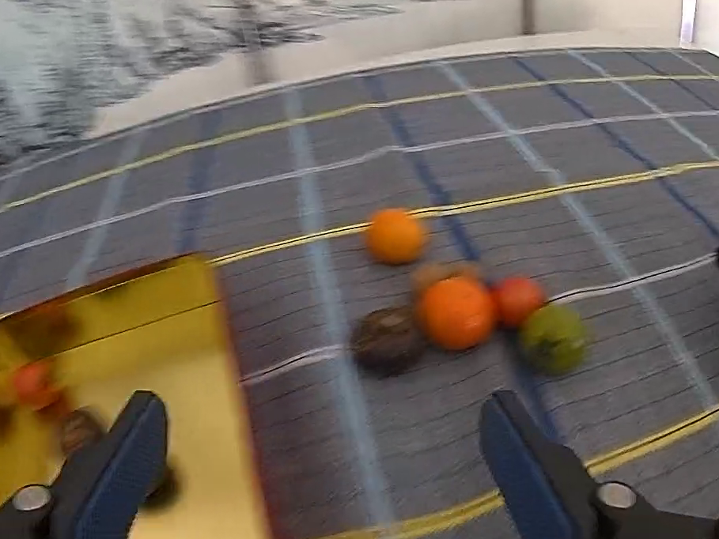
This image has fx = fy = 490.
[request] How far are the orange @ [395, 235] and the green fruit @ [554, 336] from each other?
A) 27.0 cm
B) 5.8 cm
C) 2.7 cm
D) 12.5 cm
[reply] D
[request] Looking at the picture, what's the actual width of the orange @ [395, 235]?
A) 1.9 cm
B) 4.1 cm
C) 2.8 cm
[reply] B
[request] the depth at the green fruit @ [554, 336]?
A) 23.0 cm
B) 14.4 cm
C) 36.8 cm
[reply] A
